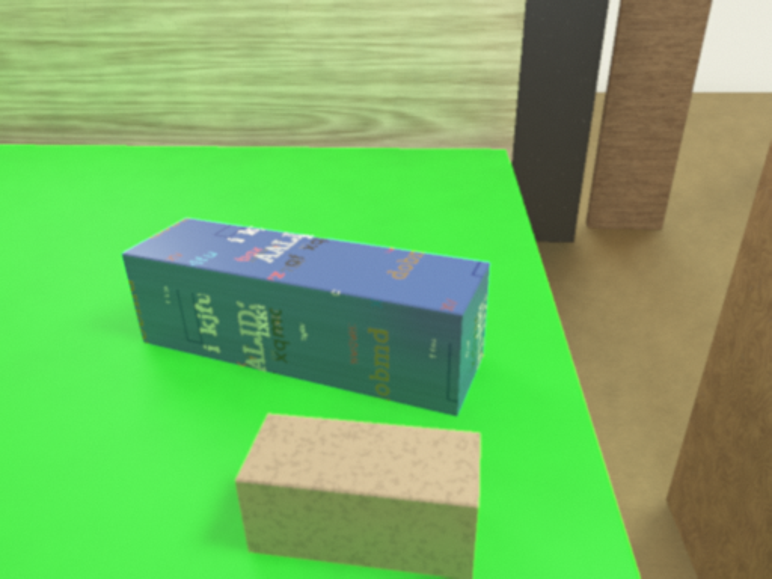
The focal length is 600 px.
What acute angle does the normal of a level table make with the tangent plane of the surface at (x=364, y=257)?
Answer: approximately 90°
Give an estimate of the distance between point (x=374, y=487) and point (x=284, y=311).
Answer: approximately 5 inches
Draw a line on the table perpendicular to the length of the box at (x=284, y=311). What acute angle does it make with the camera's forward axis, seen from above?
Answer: approximately 21°
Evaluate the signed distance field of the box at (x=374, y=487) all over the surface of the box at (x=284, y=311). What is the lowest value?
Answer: approximately 2 inches
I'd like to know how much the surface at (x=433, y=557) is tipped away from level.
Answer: approximately 90°
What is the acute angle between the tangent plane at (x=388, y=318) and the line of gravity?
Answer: approximately 0°
